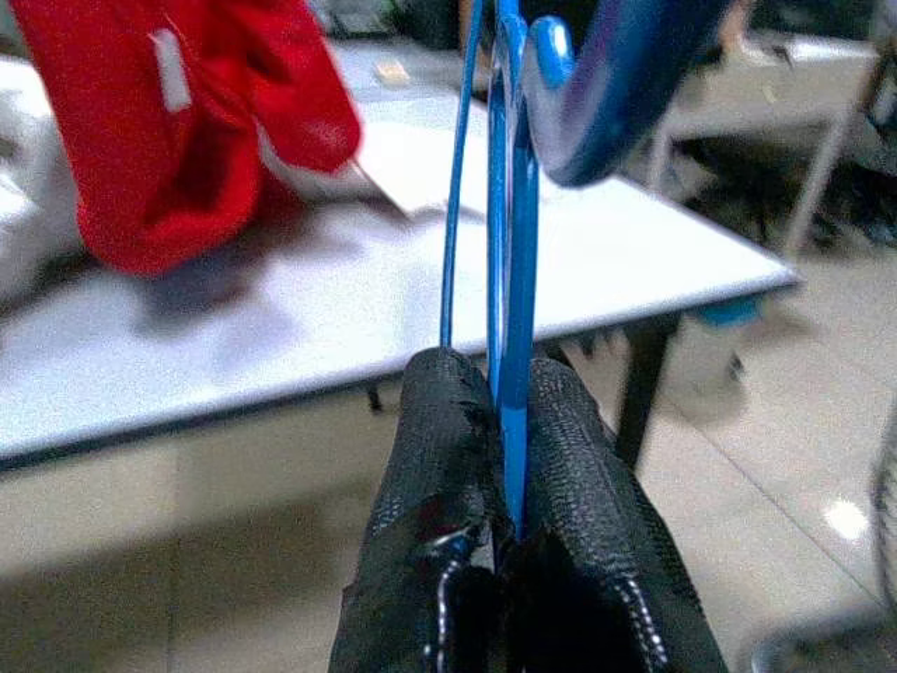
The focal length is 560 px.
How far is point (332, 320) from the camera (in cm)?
36.2
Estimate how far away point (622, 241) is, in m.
0.448
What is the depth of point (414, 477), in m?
0.063
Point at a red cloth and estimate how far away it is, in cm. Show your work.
Pixel: (170, 181)
Endpoints: (64, 143), (329, 61)
Span in pixels = sqrt((329 - 64)^2 + (143 - 61)^2) = 277 px
Actual span ≈ 16.4 cm
Distance = focal length * actual span / span in pixels = 560 * 16.4 / 277 = 33.2 cm
